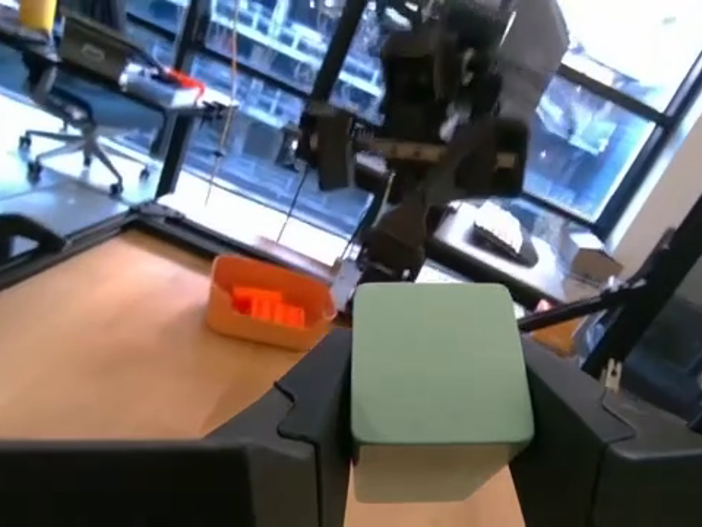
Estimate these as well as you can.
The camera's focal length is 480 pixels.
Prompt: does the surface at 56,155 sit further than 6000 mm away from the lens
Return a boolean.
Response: False

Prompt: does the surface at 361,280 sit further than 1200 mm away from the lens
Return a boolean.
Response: False

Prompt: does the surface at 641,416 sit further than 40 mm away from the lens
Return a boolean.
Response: True

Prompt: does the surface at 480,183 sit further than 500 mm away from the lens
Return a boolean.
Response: False

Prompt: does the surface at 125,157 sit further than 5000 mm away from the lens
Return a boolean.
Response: False

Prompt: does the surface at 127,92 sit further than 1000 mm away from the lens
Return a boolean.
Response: True

